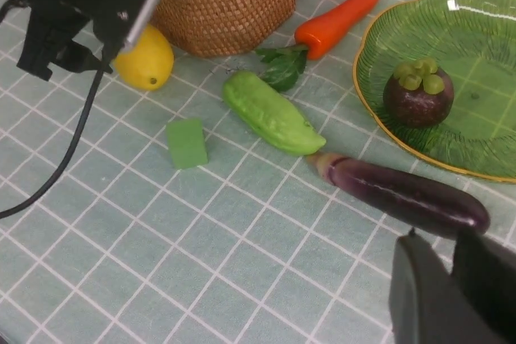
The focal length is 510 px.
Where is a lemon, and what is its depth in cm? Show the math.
Position in the image: (144, 65)
Endpoints: (127, 83), (168, 41)
Span in the image = sqrt((168 - 127)**2 + (83 - 41)**2) = 59 px
True span ~ 6.3 cm
Depth = focal length * true span / span in the image = 510 * 6.3 / 59 = 54.5 cm
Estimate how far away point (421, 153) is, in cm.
49.0
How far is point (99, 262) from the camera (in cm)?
46.4
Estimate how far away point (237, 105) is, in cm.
50.9
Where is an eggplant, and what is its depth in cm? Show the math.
Position in the image: (423, 201)
Endpoints: (308, 161), (489, 226)
Span in the image = sqrt((489 - 308)**2 + (226 - 161)**2) = 192 px
True span ~ 16.4 cm
Depth = focal length * true span / span in the image = 510 * 16.4 / 192 = 43.6 cm
